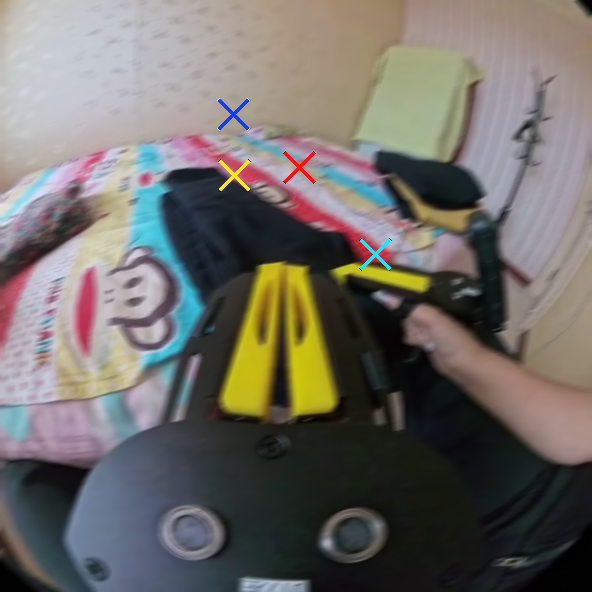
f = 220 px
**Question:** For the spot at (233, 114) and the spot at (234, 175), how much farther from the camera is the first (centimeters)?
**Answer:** 64.6

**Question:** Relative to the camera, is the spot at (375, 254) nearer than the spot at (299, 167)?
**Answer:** yes

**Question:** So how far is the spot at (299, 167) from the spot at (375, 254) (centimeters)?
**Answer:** 66.7

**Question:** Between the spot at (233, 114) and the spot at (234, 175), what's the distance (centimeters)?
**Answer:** 121.3

